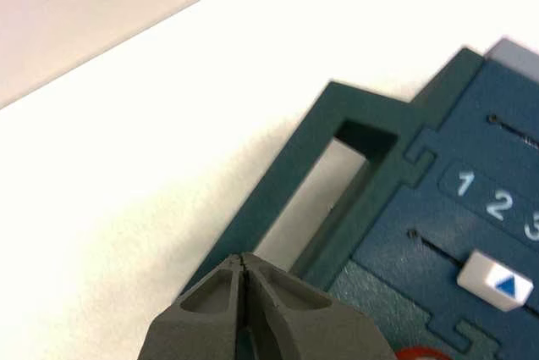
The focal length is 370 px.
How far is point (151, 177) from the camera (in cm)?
25.3
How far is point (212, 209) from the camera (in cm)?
24.5
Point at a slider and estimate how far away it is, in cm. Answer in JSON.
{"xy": [494, 284], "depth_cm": 13.4}
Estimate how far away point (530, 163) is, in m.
0.145
